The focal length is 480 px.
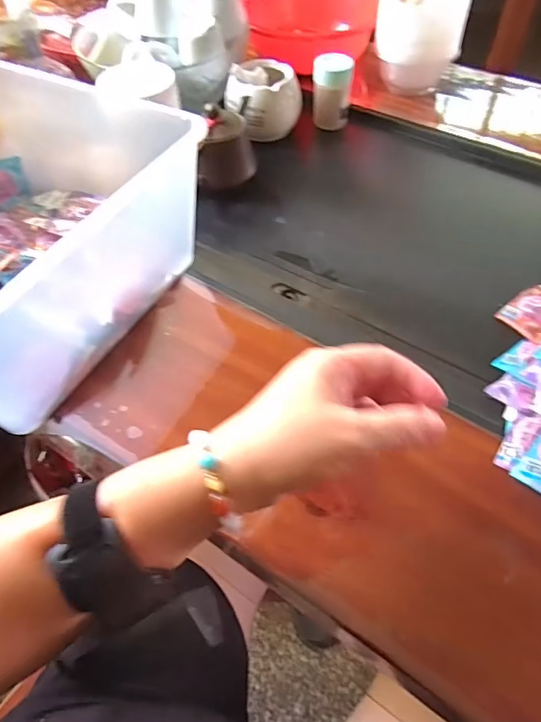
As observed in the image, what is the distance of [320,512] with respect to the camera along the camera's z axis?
1.168ft

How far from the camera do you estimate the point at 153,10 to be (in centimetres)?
64.0

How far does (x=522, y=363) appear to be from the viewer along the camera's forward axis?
42.9cm

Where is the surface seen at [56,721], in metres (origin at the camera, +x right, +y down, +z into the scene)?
(-0.157, 0.264, 0.353)

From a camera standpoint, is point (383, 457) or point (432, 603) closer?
point (432, 603)

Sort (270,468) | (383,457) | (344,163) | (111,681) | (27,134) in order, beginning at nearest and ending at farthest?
(270,468)
(383,457)
(111,681)
(27,134)
(344,163)

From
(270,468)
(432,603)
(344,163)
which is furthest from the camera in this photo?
(344,163)

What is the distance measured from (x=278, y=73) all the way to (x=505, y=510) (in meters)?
0.59

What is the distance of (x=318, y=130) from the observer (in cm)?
70.6

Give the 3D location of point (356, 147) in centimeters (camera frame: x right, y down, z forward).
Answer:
(12.7, -31.6, 71.6)

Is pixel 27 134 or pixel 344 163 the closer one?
pixel 27 134

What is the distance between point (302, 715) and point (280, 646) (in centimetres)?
11.2

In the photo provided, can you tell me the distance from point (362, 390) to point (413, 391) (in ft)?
0.10

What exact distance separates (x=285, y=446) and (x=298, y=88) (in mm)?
580

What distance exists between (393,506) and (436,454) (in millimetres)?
57

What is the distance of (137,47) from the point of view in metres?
0.61

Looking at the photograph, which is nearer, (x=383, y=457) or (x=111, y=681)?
(x=383, y=457)

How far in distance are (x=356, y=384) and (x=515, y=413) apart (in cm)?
19.1

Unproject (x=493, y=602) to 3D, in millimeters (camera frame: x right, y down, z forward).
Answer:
(147, 159, 318)

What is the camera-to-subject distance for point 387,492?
1.157ft

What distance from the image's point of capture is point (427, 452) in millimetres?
371

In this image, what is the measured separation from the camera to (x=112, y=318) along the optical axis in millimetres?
424

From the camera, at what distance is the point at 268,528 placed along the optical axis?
0.35 metres
